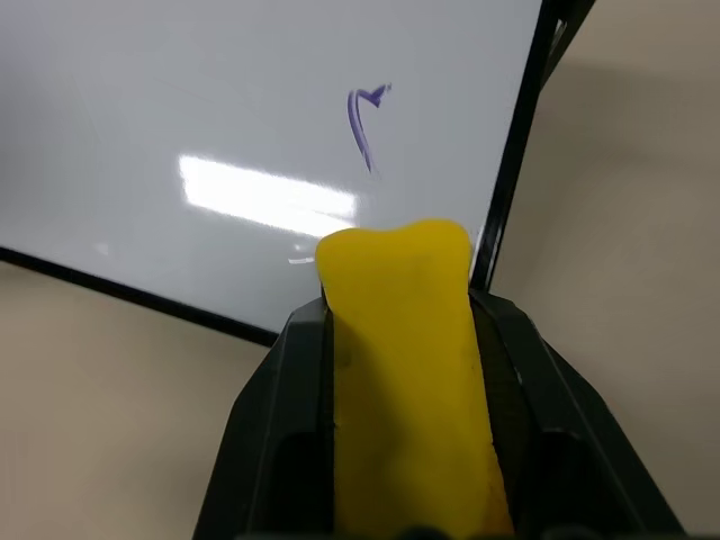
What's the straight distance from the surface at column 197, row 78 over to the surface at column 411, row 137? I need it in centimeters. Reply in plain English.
The estimated distance from the surface at column 411, row 137 to the surface at column 197, row 78 is 6.1 cm.
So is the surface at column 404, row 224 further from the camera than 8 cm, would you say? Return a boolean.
true
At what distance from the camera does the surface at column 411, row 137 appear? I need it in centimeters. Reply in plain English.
The distance between the lens and the surface at column 411, row 137 is 11.0 cm.
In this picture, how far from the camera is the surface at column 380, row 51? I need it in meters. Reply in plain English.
The distance between the lens and the surface at column 380, row 51 is 0.113 m.
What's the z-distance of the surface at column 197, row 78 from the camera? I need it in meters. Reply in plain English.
The range from the camera to the surface at column 197, row 78 is 0.120 m.
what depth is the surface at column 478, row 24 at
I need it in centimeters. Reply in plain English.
The surface at column 478, row 24 has a depth from the camera of 10.8 cm.
